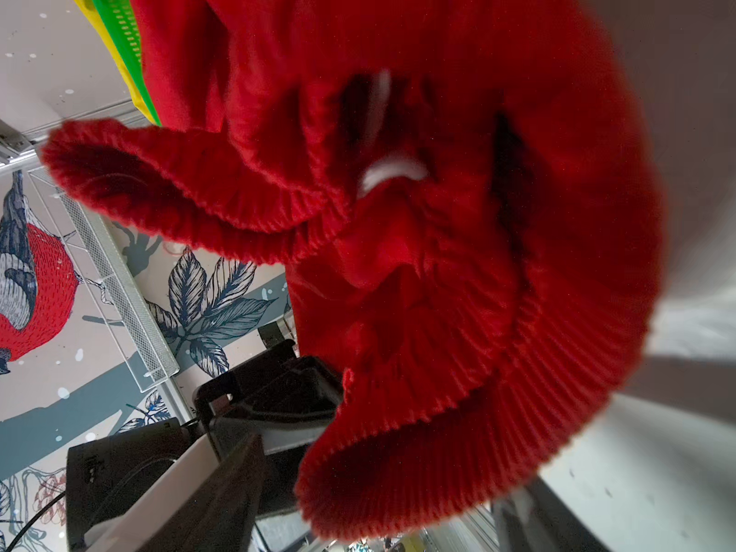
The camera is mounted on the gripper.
<question>Estimate the extra distance from the camera to the point at (174,290) compared with the point at (484,458).
(a) 66.8 centimeters
(b) 104.7 centimeters</question>
<answer>a</answer>
<question>How far is the point at (721,433) from me, looking through this camera?
(a) 10.1 centimeters
(b) 5.9 centimeters</question>
<answer>b</answer>
<question>How far back from the lens is the point at (96,267)?
(a) 215.9 centimeters
(b) 119.2 centimeters
(c) 391.3 centimeters
(d) 65.8 centimeters</question>
<answer>d</answer>
<question>Camera-to-point at (5,56) range?
(a) 11.5 centimeters
(b) 110.1 centimeters
(c) 51.8 centimeters
(d) 24.4 centimeters</question>
<answer>c</answer>
<question>How much distance separates the camera from the point at (182,496)?
(a) 6.8 centimeters
(b) 3.1 centimeters
(c) 15.0 centimeters
(d) 1.4 centimeters</question>
<answer>c</answer>
<question>What's the camera depth reading for the point at (80,80)?
(a) 61.0 centimeters
(b) 132.9 centimeters
(c) 90.0 centimeters
(d) 196.1 centimeters</question>
<answer>a</answer>
<question>Next, the distance between the point at (80,80) and the point at (5,56).
(a) 10.1 centimeters
(b) 21.3 centimeters</question>
<answer>a</answer>
<question>Determine the distance from the point at (174,290) to the point at (484,458).
(a) 82.0 centimeters
(b) 50.2 centimeters
(c) 133.9 centimeters</question>
<answer>a</answer>
